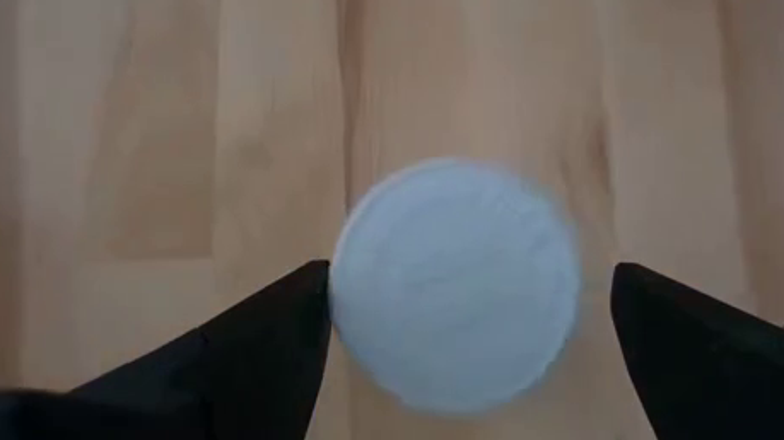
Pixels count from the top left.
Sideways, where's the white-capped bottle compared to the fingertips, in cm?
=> Left by 0.6cm.
